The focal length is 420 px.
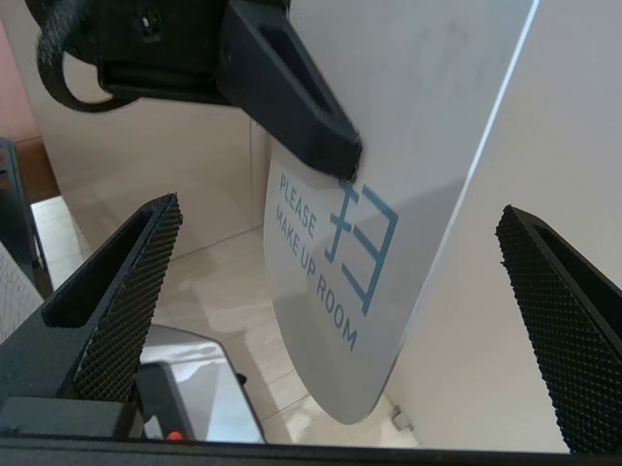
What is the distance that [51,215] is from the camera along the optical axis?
1.116 m

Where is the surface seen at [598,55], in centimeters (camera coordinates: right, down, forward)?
(19.8, -12.3, 28.8)

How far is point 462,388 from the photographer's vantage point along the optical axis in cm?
61.5

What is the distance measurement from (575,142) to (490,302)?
0.722 ft

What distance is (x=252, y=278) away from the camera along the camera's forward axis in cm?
105.0

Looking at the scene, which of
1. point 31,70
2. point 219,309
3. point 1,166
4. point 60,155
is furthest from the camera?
point 219,309

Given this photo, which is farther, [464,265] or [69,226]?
[69,226]

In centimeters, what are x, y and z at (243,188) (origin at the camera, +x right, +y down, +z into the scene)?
(-17.1, -11.1, 103.2)

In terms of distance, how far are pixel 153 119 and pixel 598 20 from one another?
69.1 cm

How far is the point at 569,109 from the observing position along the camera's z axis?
0.320 metres

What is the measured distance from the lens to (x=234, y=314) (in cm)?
98.7

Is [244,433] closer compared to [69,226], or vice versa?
[244,433]

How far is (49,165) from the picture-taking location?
73.0 cm

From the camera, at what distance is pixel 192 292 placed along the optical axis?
3.341 feet

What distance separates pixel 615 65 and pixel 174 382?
2.210 feet

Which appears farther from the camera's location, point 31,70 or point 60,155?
point 60,155

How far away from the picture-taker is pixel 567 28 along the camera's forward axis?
297 millimetres

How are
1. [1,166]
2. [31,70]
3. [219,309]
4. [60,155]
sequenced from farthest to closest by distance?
[219,309] > [60,155] > [31,70] > [1,166]

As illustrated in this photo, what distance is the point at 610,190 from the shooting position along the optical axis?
1.046 feet

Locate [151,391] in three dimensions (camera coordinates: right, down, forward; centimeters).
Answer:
(-25.6, 25.5, 65.1)

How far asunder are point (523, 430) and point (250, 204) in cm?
77.7

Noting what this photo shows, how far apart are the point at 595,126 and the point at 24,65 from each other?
70.1 cm

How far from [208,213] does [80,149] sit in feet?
1.172
